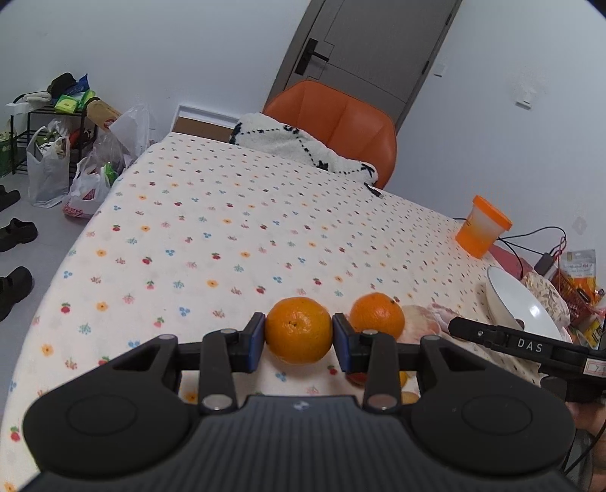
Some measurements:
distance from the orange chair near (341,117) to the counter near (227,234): 0.83 m.
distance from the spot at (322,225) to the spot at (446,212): 1.19 m.
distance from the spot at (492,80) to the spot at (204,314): 1.61 m.
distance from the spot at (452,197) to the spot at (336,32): 1.12 m.
